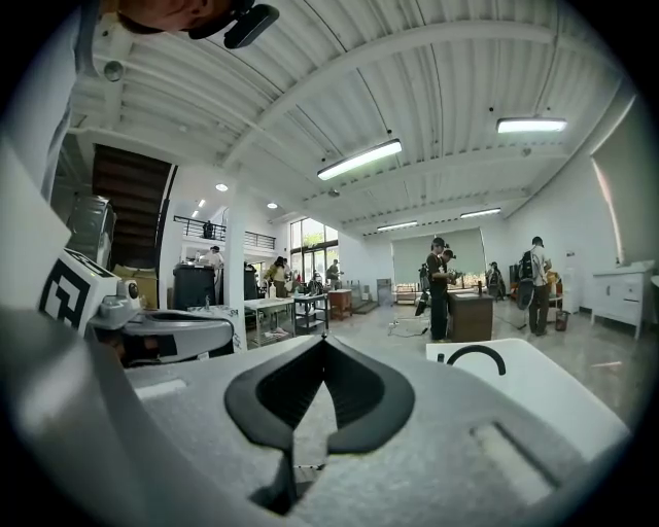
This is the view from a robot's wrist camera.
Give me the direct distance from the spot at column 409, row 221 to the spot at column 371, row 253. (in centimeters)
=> 152.2 centimeters
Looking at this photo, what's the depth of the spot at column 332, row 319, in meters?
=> 4.000 meters
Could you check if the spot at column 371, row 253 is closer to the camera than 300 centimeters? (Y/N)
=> N
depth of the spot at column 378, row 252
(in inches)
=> 189.4 inches
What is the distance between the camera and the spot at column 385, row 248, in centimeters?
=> 473.6 centimeters
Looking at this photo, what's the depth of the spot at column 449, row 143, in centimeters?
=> 158.9 centimeters
